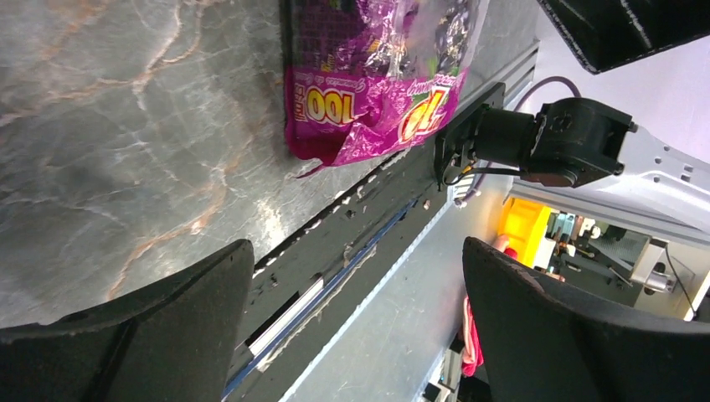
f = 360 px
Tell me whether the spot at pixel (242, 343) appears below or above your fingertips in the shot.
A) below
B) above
A)
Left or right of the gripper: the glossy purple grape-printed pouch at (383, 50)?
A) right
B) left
A)
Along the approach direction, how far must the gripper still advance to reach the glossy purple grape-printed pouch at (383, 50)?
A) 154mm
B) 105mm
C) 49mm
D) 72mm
D)
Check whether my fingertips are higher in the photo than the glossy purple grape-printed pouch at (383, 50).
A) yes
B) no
B)
